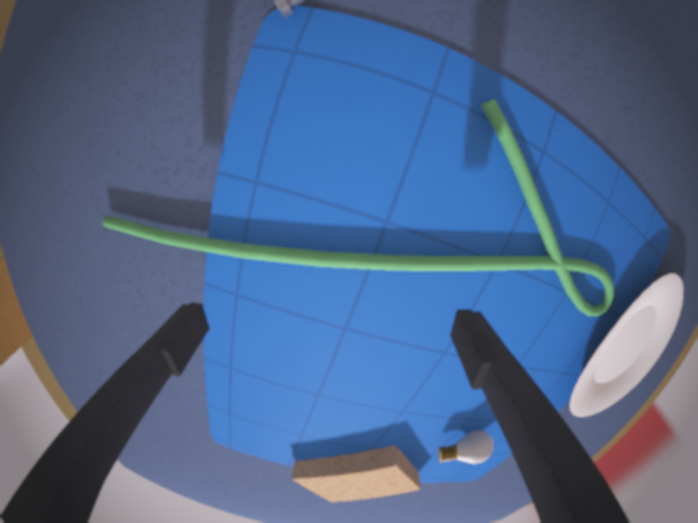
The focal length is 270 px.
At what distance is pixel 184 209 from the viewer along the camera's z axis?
118 mm

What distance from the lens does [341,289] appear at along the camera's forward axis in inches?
5.07

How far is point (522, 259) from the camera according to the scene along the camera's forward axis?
0.113m

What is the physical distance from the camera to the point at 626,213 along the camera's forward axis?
0.104 m

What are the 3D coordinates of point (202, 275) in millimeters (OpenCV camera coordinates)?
(-78, 8, 132)

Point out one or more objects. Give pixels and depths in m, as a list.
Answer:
- box (359, 474): 0.174 m
- bulb (468, 448): 0.160 m
- plate (630, 347): 0.142 m

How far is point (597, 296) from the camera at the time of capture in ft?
0.414

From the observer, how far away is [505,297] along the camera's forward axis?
12.8cm

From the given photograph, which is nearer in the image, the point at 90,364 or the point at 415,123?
the point at 415,123

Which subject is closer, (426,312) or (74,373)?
(426,312)

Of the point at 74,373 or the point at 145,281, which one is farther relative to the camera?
the point at 74,373

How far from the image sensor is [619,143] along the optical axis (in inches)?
3.56

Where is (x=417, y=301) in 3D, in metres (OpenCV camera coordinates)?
(0.034, 0.020, 0.130)

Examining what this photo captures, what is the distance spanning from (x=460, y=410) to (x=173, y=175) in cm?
23.0

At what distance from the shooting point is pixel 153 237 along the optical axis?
0.115 meters

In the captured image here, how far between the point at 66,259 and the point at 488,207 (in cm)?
28.8

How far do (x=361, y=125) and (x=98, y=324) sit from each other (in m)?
0.245

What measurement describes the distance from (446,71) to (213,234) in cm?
12.7
